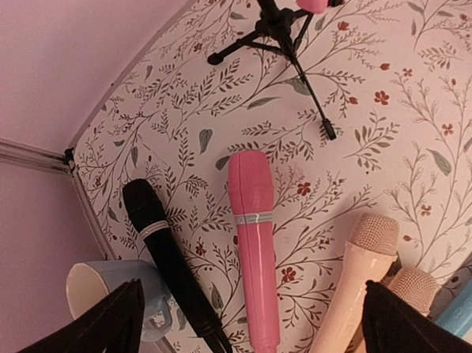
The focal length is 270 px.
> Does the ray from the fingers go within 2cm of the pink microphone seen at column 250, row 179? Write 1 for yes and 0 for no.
0
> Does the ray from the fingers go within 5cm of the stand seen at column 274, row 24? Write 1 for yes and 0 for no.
0
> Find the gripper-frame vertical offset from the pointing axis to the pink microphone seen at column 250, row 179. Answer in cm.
down 3.1cm
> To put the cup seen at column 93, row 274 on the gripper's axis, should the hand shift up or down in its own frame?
down
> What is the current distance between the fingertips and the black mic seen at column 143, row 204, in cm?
23.8cm
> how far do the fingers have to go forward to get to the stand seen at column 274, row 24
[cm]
20.0cm
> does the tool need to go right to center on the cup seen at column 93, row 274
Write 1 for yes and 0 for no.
0
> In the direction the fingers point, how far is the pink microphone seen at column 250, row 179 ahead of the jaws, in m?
0.155m
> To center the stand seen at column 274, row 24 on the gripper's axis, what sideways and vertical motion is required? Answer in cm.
right 2.1cm, up 10.8cm
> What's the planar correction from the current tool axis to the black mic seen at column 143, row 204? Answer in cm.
left 12.6cm, down 8.2cm
